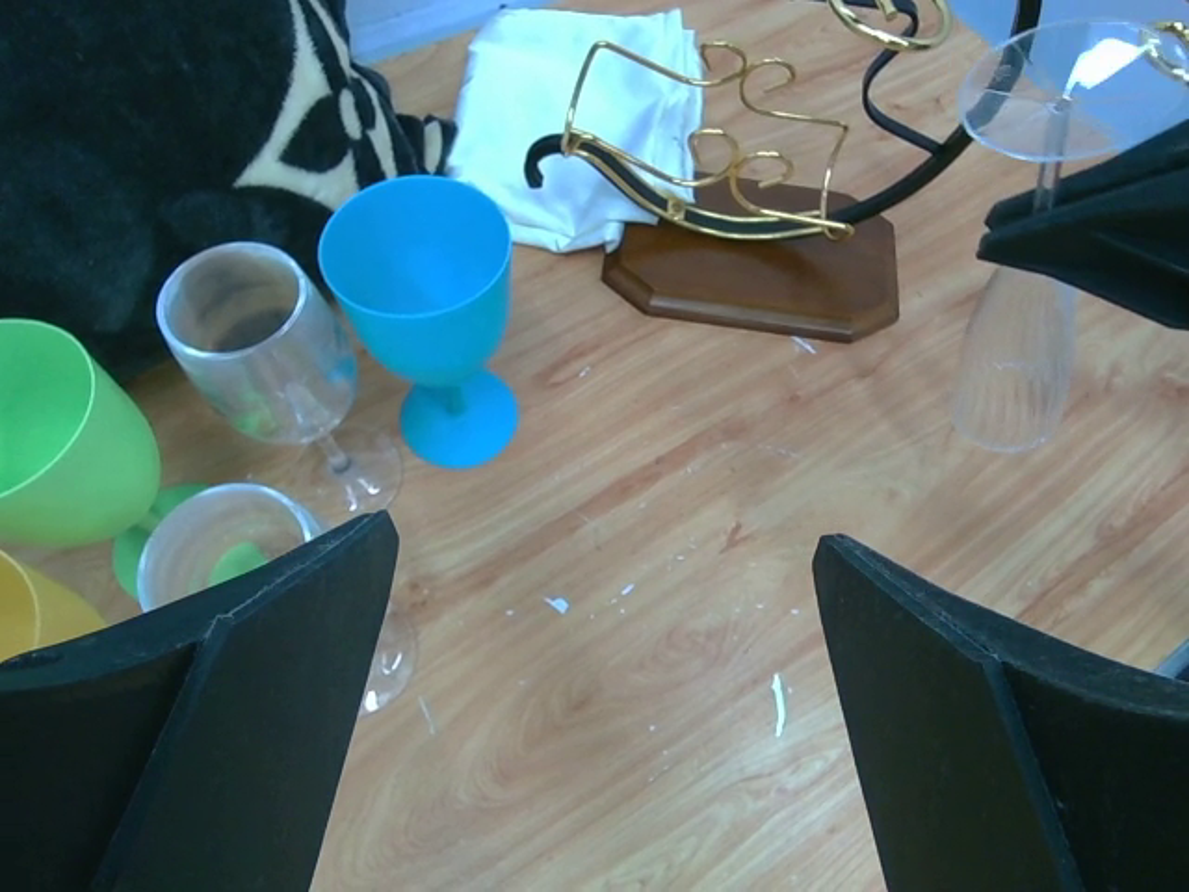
**Question:** Reading the objects left to right like words in a sentence, does the blue cup come before or after the green goblet?
**Answer:** after

**Question:** After img = np.flipud(img), which side of the green goblet is the blue cup on, left or right?
**Answer:** right

**Question:** If y grows downward from the top of the photo, does the green goblet have a smaller y than the blue cup?
**Answer:** no

